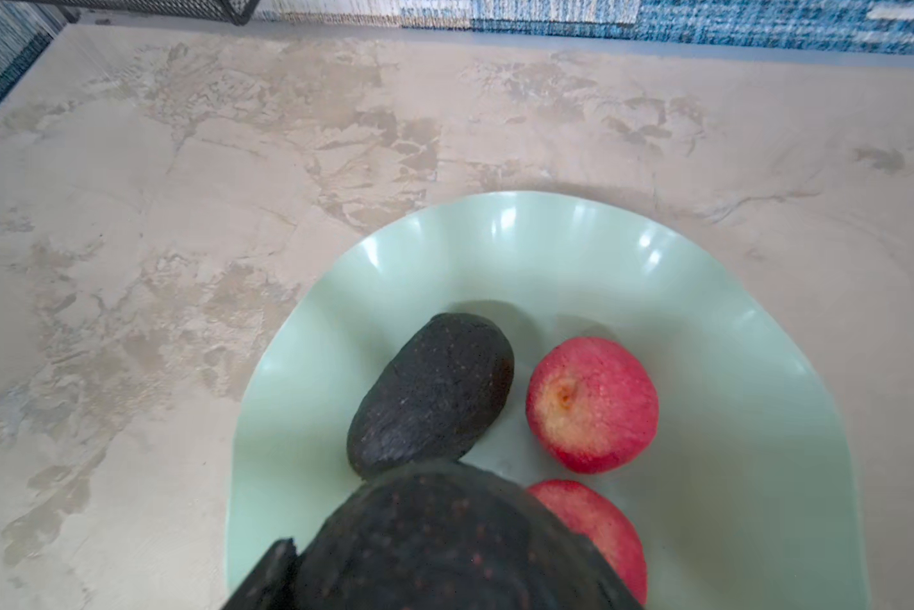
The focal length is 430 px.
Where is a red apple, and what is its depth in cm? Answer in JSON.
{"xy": [591, 400], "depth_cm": 17.7}
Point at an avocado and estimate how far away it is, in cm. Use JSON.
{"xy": [432, 403], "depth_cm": 19.1}
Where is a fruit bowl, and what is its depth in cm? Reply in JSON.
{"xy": [736, 496], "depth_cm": 16.3}
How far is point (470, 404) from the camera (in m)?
0.189
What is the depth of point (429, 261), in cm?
21.5
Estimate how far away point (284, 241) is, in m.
0.306
